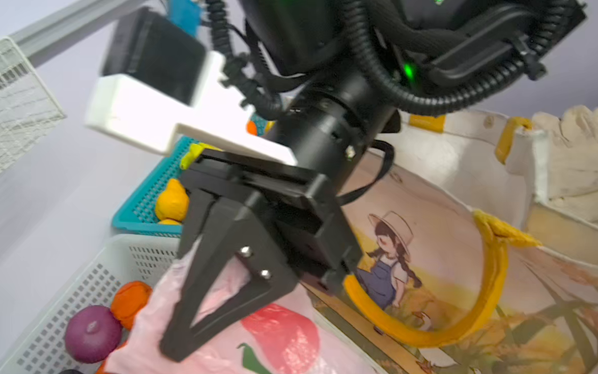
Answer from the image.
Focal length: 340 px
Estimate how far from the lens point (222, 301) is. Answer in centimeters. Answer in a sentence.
In camera coordinates, point (222, 301) has a depth of 17.8 centimeters.
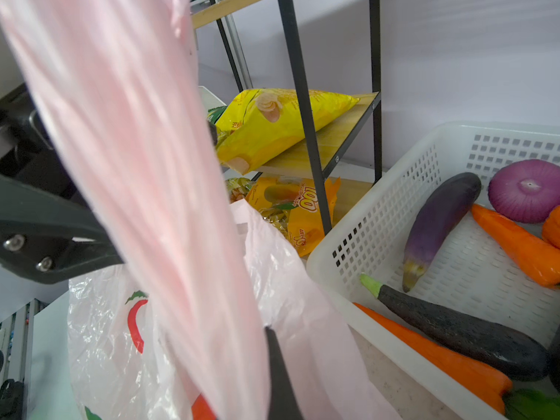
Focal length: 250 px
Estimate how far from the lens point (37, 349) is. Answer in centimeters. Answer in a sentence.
In camera coordinates, point (37, 349) has a depth of 43.5 centimeters.
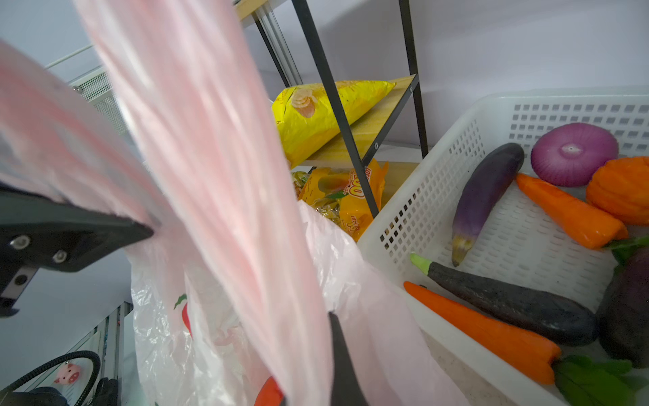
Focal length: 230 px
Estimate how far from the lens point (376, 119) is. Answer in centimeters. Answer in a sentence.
In camera coordinates, point (376, 119) has a depth of 30.6 centimeters.
